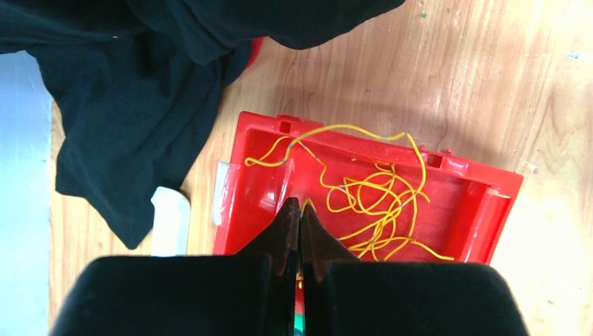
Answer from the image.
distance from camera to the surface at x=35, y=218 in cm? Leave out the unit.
38.5
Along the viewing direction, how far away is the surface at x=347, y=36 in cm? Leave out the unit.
24.4
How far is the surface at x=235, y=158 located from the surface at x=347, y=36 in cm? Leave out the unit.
13.7
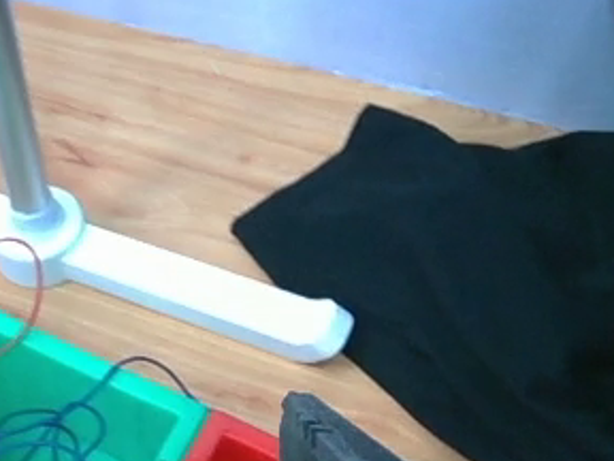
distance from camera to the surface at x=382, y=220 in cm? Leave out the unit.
51.7
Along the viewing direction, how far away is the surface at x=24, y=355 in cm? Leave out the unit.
40.2
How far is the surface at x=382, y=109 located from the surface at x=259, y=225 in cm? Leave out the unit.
11.7
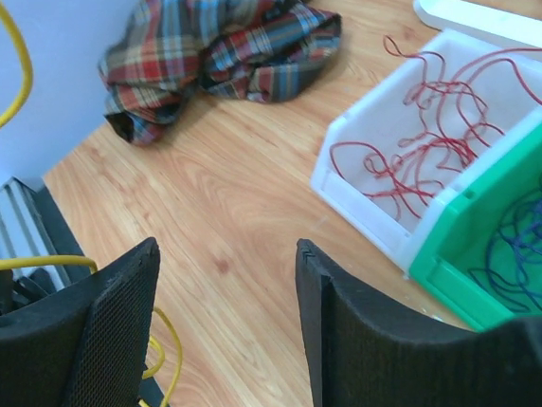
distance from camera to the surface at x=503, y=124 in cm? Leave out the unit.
37.3
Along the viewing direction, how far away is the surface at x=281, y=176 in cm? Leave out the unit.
44.3
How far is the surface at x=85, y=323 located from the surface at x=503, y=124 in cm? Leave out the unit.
39.3
